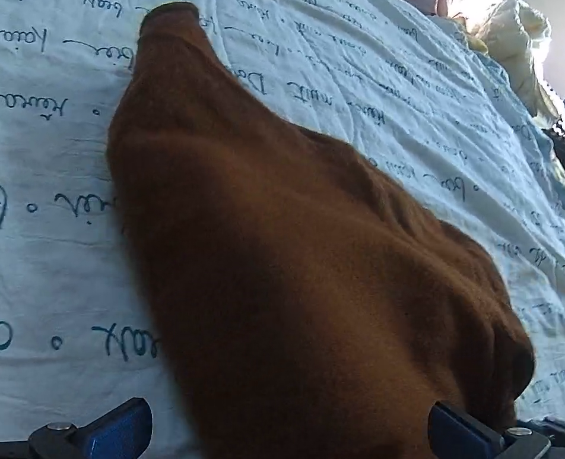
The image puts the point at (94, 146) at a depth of 8.2 inches.
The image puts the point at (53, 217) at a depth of 6.9 inches.
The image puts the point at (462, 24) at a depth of 30.0 inches.
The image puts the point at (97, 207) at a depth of 7.5 inches.
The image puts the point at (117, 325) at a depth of 6.4 inches.
